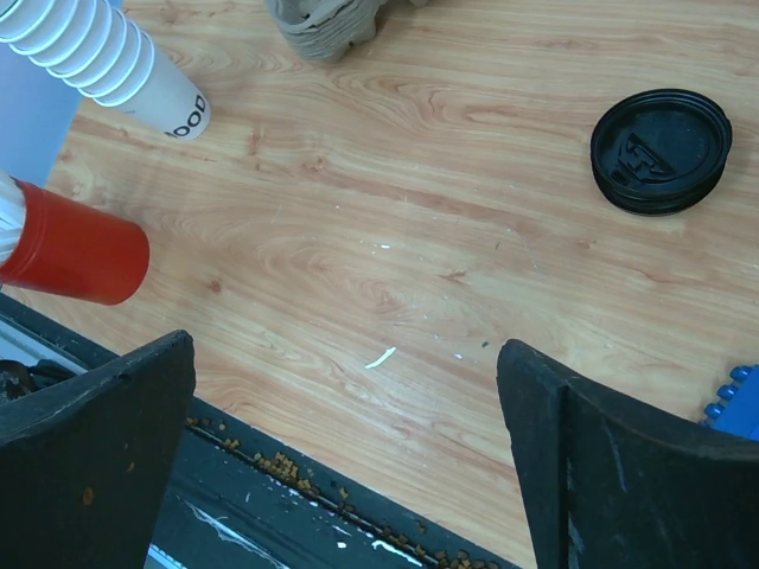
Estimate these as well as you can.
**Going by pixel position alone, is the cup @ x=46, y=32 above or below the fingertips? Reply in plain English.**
The cup @ x=46, y=32 appears above the fingertips in the 2D image.

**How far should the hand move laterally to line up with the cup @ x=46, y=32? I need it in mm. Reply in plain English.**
For the fingers to line up with the cup @ x=46, y=32, the hand should shift 265 millimetres left.

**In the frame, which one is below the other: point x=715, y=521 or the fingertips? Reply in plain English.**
In the frame, point x=715, y=521 is below the fingertips.

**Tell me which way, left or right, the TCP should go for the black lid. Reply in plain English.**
The black lid is positioned to the gripper's right.

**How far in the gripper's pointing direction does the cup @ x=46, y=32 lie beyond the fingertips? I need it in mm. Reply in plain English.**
The forward distance from the fingertips along the tool axis to the cup @ x=46, y=32 is 352 millimetres.

